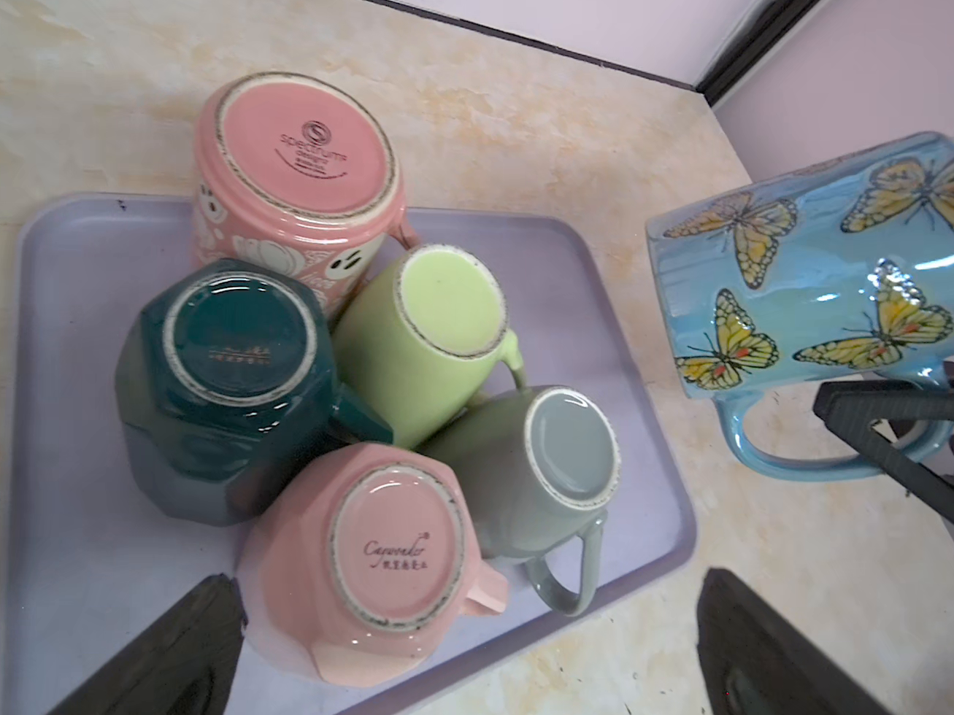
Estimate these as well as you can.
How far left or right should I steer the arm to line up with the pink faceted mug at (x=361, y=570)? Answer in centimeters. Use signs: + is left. 3.1
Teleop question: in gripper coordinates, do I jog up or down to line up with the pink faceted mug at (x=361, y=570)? down
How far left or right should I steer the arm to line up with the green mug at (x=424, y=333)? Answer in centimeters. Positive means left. 1.6
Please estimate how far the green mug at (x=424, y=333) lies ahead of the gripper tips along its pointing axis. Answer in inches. 4.8
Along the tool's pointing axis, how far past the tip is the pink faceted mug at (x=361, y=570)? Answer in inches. 1.6
